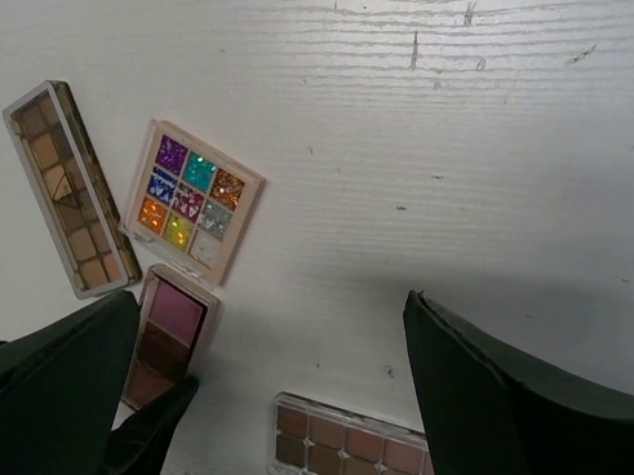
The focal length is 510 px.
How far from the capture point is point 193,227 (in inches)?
10.96

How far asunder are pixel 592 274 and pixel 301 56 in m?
0.158

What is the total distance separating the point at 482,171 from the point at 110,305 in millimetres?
161

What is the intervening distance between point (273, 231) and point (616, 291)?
157 millimetres

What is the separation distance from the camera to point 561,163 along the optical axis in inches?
8.15

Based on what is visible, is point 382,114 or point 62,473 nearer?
point 62,473

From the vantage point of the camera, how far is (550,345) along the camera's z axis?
0.737 ft

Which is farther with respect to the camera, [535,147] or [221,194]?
[221,194]

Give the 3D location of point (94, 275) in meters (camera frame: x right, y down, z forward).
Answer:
(-0.142, 0.024, 0.316)

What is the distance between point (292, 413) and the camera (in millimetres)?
281

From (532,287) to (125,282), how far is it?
22.7 centimetres

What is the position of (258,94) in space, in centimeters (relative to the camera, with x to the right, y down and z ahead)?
(-2.9, -7.0, 25.0)

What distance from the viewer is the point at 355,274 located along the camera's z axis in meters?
0.252

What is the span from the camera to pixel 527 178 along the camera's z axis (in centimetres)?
21.3

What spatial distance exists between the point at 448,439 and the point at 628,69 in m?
0.159

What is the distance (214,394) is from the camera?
307 millimetres

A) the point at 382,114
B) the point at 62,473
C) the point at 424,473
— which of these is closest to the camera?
the point at 62,473

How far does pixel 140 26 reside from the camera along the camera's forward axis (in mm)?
267

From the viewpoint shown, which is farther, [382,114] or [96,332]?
[382,114]

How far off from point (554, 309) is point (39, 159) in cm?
30.4

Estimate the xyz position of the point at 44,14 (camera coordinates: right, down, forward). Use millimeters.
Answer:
(-161, -131, 290)

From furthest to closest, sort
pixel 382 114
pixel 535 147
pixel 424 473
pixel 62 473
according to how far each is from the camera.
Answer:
1. pixel 424 473
2. pixel 382 114
3. pixel 535 147
4. pixel 62 473

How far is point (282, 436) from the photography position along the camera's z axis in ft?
0.941
